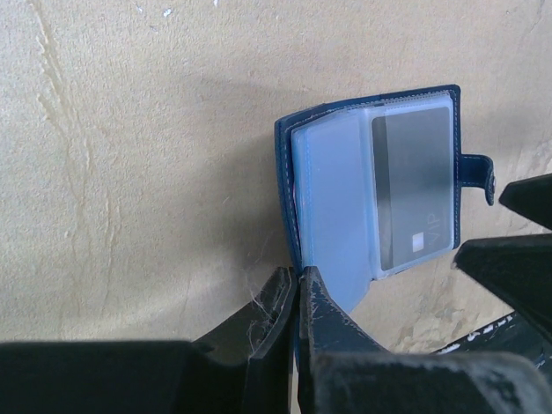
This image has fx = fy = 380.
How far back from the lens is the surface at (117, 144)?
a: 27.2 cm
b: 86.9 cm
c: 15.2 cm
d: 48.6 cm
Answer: c
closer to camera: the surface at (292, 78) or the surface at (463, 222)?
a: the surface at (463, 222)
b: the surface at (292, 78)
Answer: b
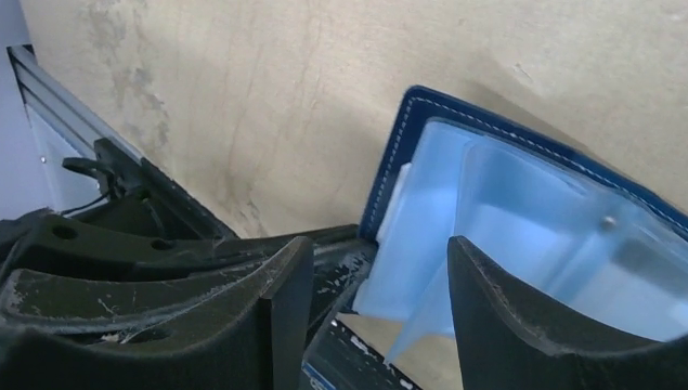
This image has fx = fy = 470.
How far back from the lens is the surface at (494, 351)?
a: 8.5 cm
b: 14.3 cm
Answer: a
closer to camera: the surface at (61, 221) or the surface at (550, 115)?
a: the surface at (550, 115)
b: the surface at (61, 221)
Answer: a
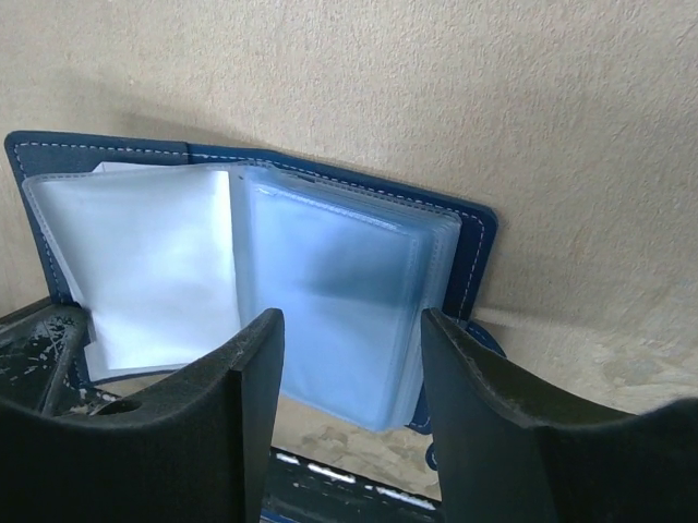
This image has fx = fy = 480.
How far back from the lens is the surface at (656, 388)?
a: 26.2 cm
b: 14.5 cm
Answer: b
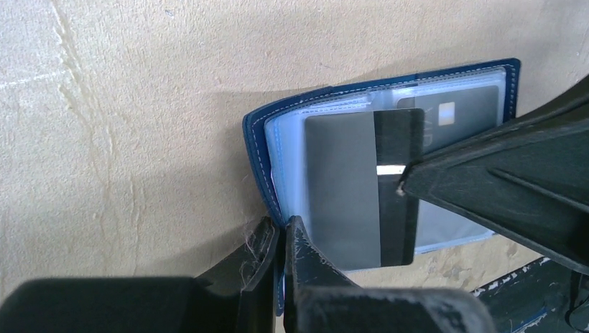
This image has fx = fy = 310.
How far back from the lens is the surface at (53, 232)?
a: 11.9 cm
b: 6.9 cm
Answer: a
